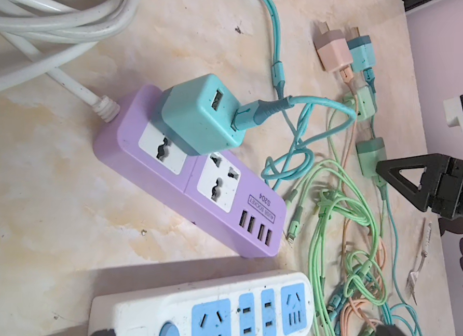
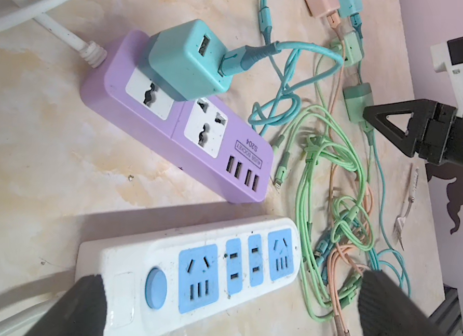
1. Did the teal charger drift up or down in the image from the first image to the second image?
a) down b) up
b
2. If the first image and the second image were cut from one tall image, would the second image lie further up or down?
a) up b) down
b
